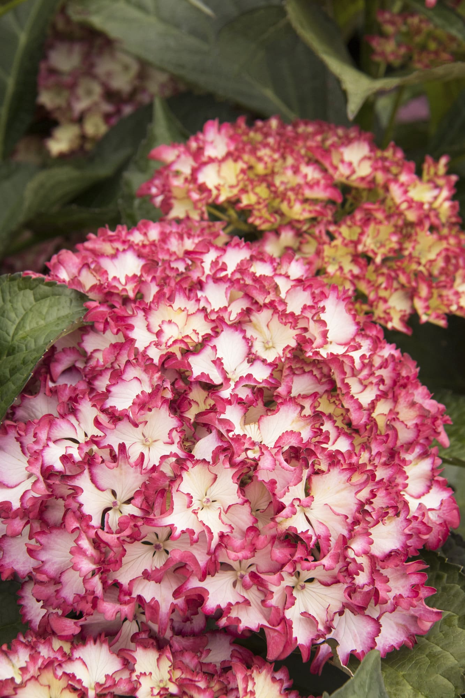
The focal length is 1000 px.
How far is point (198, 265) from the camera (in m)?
0.395
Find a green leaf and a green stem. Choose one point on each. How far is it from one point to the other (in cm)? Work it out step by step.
Green leaf: pixel (147, 165), depth ~ 50.6 cm
Green stem: pixel (392, 118), depth ~ 52.5 cm
Offset across the image ~ 13.0 cm
Depth offset = 52.5 - 50.6 = 1.9 cm
Straight-line distance = sqrt(offset across the image**2 + depth offset**2) = sqrt(13.0**2 + 1.9**2) = 13.1 cm
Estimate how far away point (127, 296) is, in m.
0.382
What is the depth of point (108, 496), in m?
0.349
